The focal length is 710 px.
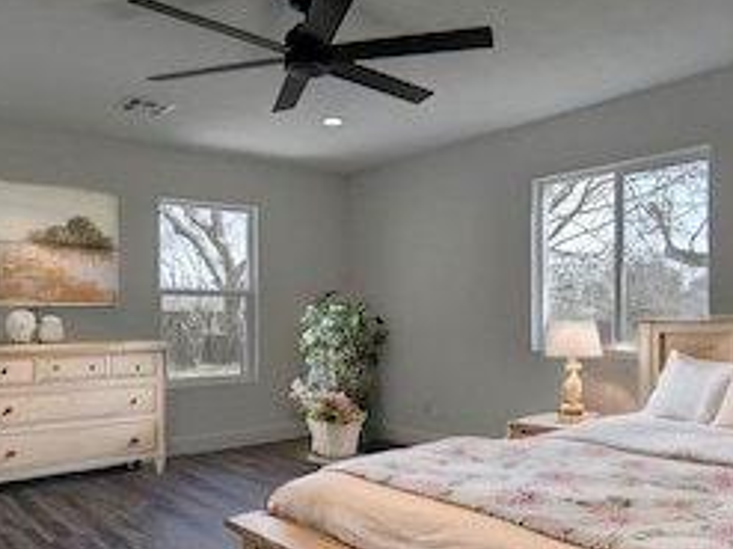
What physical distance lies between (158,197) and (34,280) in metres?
1.18

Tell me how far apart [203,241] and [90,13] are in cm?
290

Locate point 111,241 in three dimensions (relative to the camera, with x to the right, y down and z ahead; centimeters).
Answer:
(-197, -23, 534)

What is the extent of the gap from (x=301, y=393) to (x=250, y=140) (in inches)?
79.5

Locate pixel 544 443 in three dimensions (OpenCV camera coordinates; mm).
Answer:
(711, 705, 2932)

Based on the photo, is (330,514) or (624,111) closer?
(330,514)

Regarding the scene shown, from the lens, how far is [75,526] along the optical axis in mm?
3726

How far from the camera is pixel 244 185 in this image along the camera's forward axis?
6152 mm

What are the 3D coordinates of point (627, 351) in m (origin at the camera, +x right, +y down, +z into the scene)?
(1.62, 0.51, 4.62)

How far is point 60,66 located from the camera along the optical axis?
3851 millimetres

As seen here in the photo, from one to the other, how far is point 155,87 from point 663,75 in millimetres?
2939

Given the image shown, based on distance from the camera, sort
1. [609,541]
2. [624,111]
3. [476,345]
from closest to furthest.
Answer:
[609,541], [624,111], [476,345]

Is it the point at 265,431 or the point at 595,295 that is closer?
the point at 595,295

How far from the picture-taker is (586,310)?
16.3 ft

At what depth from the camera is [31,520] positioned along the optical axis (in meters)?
3.82

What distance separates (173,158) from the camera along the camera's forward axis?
5.72m

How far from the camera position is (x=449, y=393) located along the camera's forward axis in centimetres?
576

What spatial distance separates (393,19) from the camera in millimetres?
3379

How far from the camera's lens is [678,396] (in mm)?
3626

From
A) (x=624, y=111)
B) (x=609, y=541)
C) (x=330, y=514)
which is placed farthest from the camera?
(x=624, y=111)

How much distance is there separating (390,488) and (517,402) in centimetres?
315

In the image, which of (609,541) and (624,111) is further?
(624,111)

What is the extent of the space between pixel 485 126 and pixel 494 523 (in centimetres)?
383
